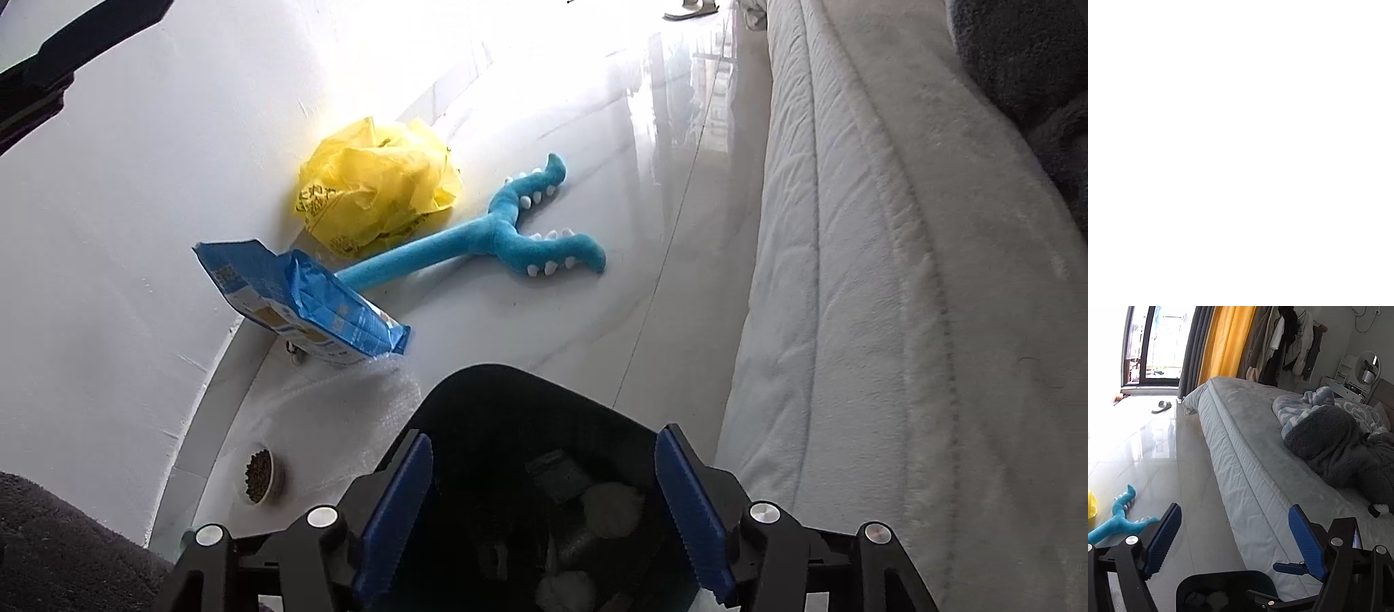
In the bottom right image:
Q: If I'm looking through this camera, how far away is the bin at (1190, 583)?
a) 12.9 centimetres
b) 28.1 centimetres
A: b
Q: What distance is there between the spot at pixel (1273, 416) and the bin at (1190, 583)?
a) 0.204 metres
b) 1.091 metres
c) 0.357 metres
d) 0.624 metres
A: d
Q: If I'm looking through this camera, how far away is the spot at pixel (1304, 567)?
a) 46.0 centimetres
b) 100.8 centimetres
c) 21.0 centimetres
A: c
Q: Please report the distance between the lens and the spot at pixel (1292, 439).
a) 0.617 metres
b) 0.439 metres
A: b
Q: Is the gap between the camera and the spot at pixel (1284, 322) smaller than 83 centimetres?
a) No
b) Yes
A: a
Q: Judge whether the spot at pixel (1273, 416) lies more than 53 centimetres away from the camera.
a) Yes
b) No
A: a
